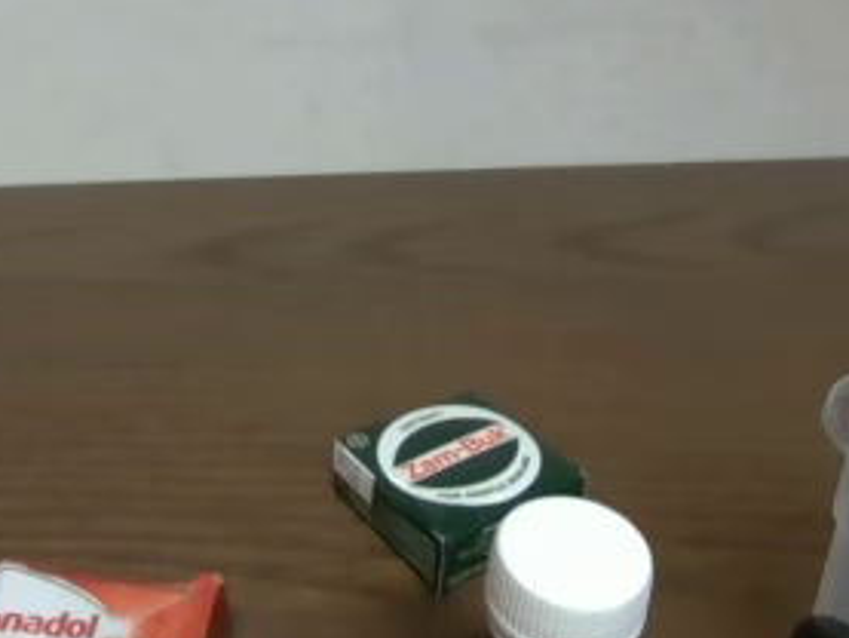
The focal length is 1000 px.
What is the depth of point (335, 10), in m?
0.576
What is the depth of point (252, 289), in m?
0.506
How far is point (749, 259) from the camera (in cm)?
51.3
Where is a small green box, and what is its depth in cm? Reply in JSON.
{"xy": [439, 470], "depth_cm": 34.0}
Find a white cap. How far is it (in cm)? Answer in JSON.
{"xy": [568, 581], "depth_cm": 18.2}
